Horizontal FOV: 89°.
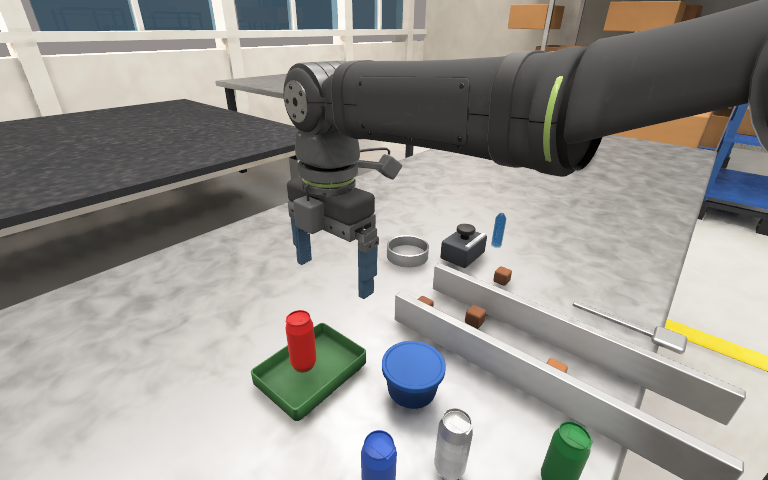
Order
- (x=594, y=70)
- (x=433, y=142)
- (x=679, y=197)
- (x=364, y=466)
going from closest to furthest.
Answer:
(x=594, y=70) → (x=433, y=142) → (x=364, y=466) → (x=679, y=197)

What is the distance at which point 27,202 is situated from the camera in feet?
5.559

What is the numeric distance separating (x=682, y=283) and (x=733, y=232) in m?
1.132

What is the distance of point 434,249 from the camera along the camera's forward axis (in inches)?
38.55

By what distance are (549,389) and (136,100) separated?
4.956m

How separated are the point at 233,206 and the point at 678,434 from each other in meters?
3.414

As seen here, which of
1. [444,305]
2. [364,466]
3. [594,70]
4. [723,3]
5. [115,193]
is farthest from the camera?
[723,3]

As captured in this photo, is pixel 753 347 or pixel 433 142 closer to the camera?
pixel 433 142

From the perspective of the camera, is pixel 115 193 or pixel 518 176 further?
pixel 115 193

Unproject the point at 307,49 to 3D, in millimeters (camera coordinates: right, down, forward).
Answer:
(-1100, -2739, 5649)

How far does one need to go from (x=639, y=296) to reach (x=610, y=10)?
5.180 m

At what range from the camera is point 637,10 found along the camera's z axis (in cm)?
445.9

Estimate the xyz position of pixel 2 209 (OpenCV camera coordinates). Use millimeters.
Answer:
(-1583, -127, 1630)

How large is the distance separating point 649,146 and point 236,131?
2.519 m

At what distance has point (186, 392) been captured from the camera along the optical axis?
1.952 ft

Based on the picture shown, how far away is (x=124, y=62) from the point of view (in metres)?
4.021

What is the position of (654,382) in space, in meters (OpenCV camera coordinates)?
(0.413, 0.218, 0.600)

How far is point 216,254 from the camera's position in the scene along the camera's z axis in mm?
944

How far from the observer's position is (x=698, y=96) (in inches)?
7.24

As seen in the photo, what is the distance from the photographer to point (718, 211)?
3.466 metres

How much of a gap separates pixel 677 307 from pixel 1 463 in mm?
2820

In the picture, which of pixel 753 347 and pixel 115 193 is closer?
pixel 115 193

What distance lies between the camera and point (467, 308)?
77.9 cm
